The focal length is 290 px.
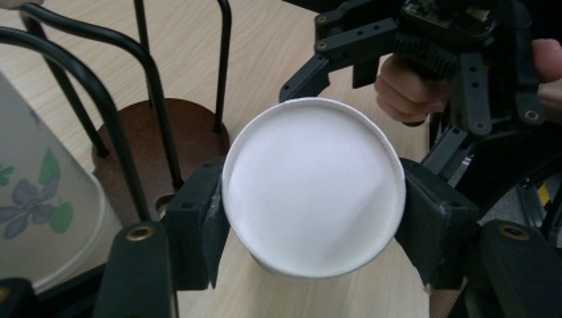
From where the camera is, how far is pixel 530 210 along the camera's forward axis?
1201 millimetres

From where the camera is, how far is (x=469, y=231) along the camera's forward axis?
69mm

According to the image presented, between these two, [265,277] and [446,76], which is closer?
[446,76]

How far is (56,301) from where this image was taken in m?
0.059

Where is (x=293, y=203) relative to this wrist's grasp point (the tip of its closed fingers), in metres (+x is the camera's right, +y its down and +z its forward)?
(-0.006, 0.005, -0.032)

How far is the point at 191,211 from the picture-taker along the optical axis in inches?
2.68

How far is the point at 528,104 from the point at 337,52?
0.098m

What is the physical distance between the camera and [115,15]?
1.193 ft

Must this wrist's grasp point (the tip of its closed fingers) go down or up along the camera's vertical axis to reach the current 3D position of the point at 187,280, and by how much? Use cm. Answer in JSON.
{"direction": "down", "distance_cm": 2.3}

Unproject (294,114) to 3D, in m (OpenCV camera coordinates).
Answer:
(0.004, -0.013, 0.086)

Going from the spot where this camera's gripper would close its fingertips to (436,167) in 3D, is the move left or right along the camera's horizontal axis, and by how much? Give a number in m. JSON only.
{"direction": "right", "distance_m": 0.058}

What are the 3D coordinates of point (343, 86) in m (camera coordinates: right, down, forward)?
(0.078, -0.090, 0.357)

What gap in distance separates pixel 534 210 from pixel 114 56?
1570 mm

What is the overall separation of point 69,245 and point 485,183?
0.486 metres

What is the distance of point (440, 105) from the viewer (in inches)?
8.00

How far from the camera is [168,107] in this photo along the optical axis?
0.865ft

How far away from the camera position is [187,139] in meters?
0.244

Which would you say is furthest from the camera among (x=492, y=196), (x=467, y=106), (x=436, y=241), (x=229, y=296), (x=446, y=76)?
(x=492, y=196)

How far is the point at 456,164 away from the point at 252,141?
101 mm

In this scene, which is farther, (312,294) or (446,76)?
(312,294)

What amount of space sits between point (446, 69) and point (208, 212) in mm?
154

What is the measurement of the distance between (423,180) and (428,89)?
0.131m

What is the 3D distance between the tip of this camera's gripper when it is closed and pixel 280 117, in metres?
0.036

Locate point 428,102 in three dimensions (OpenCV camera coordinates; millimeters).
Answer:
(101, -39, 197)

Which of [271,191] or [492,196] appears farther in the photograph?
[492,196]

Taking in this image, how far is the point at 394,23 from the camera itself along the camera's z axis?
168 millimetres

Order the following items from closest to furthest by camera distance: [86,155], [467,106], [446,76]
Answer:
[467,106]
[446,76]
[86,155]
